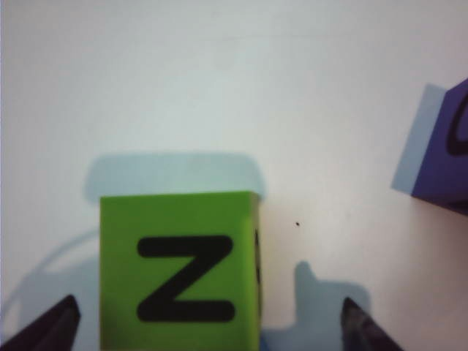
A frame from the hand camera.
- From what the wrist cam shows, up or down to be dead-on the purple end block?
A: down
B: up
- B
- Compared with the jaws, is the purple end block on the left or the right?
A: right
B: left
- A
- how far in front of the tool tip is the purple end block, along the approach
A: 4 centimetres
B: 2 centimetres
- A
